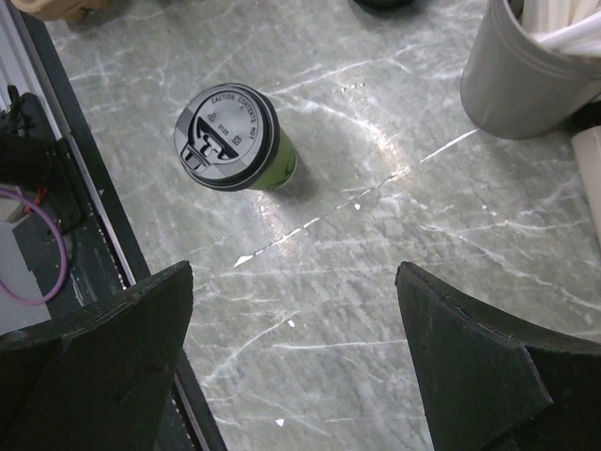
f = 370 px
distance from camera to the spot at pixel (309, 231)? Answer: approx. 39.7 cm
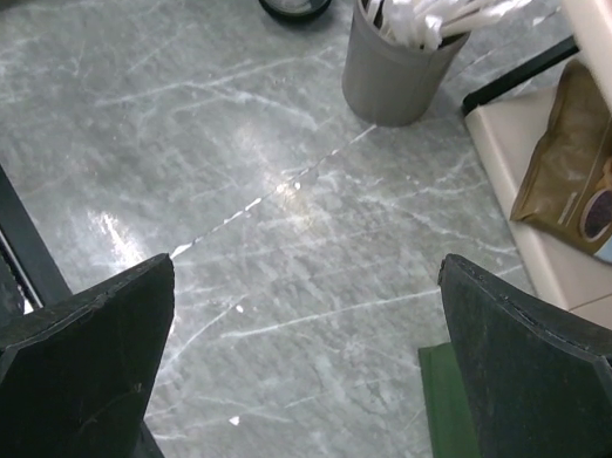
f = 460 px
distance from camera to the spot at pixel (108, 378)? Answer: approx. 10.7 cm
